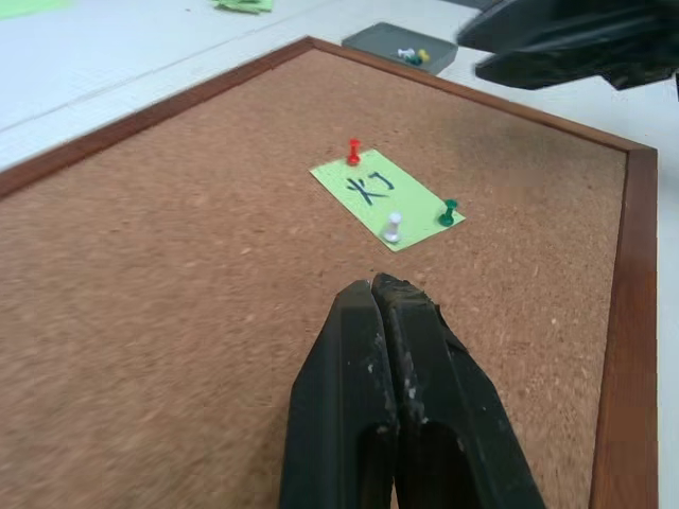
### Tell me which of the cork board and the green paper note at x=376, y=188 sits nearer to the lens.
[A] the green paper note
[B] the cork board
[B]

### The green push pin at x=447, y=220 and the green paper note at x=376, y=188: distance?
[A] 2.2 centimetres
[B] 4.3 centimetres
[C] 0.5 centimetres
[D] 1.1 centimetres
[B]

